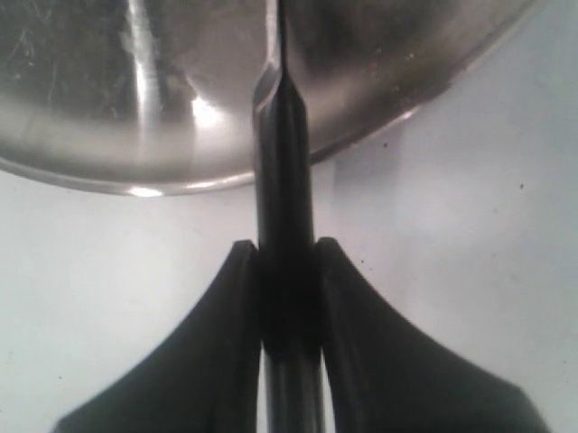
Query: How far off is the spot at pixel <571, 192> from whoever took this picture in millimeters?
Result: Approx. 135 millimeters
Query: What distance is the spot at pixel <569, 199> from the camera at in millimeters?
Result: Approx. 135 millimeters
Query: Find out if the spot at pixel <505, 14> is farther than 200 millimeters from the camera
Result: No
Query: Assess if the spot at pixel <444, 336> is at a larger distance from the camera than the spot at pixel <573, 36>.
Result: Yes
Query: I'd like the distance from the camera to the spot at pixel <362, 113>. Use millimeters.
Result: Approx. 142 millimeters
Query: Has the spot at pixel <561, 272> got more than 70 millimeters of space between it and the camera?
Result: Yes
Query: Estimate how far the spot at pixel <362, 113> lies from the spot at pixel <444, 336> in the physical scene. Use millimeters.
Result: Approx. 82 millimeters
